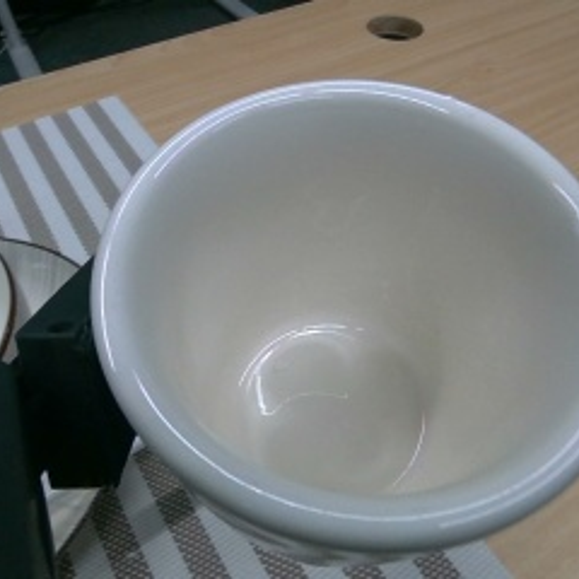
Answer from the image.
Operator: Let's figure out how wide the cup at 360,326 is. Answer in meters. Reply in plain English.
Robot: The true width of the cup at 360,326 is 0.076 meters.
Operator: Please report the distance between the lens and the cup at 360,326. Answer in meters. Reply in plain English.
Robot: The cup at 360,326 has a depth from the camera of 0.125 meters.
